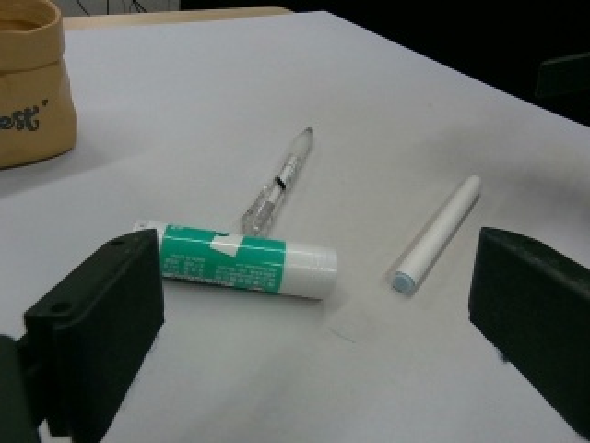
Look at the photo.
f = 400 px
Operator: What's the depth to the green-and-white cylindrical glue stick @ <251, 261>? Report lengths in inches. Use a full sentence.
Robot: Relative to the camera, the green-and-white cylindrical glue stick @ <251, 261> sits at a depth of 7.2 inches.
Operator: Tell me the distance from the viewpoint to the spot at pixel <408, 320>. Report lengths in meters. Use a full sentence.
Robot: In this image, the depth of the spot at pixel <408, 320> is roughly 0.206 meters.
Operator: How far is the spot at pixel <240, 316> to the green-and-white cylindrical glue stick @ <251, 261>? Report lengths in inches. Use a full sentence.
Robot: A string stretched from the spot at pixel <240, 316> to the green-and-white cylindrical glue stick @ <251, 261> would measure 1.0 inches.
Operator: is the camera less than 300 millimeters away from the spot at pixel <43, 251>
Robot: Yes
